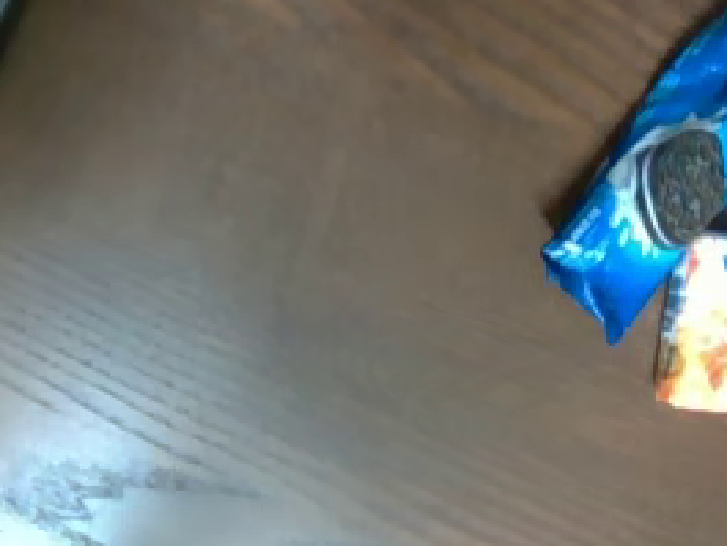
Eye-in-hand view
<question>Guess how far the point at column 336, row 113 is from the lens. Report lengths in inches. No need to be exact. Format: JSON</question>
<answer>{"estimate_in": 14}</answer>
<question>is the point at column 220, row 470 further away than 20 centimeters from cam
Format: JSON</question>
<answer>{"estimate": true}</answer>
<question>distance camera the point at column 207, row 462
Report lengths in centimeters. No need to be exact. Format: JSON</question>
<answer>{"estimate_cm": 37}</answer>
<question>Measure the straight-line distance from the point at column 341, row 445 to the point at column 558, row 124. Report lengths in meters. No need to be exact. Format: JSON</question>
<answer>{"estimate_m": 0.16}</answer>
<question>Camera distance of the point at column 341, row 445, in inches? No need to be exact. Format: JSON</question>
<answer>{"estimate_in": 15}</answer>
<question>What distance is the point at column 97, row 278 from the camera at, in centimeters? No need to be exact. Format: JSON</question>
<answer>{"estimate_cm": 36}</answer>
